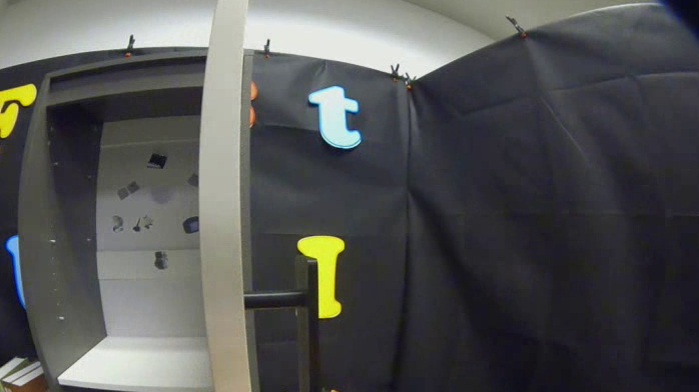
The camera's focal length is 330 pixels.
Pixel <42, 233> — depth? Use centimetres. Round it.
about 40 centimetres
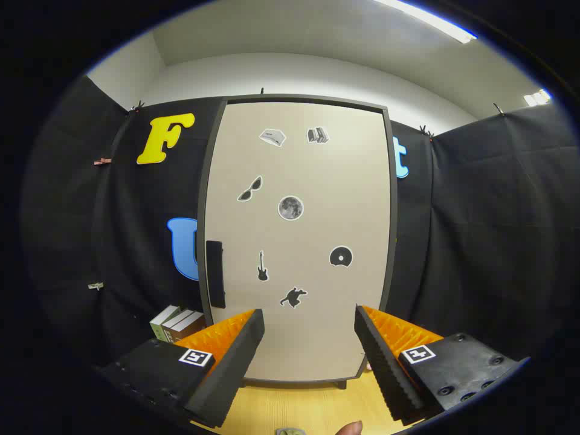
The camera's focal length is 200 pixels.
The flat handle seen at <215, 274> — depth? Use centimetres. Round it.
about 35 centimetres
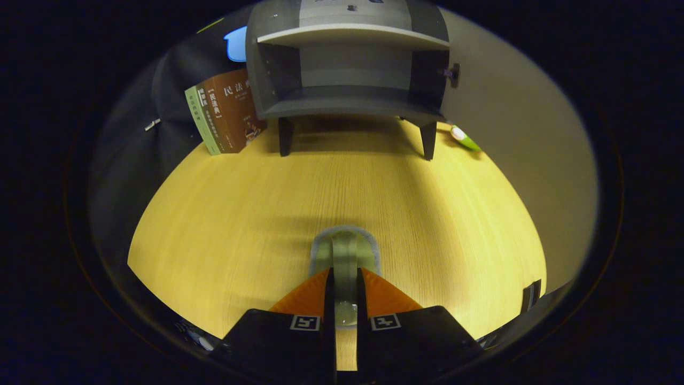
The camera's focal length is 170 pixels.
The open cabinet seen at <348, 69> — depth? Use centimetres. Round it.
about 39 centimetres
